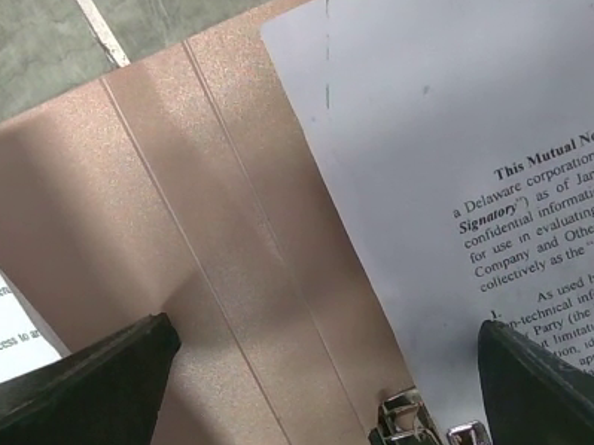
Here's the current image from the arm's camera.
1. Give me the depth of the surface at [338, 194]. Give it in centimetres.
~14.1 cm
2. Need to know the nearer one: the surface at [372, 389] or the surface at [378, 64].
the surface at [378, 64]
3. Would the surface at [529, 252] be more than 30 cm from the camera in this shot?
no
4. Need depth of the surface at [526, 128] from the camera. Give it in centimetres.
~13.3 cm
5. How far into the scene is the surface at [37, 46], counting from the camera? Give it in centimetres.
~13.9 cm
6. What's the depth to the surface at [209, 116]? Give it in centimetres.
~13.8 cm
